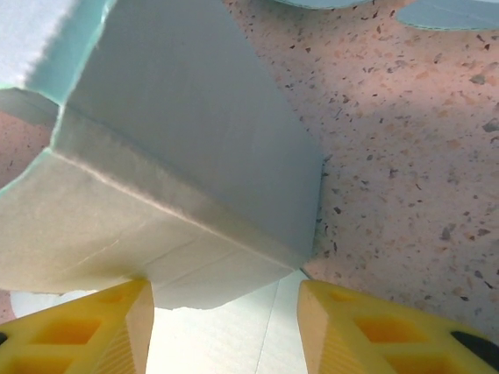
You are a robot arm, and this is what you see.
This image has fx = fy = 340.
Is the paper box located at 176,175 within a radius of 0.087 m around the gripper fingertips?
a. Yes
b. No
a
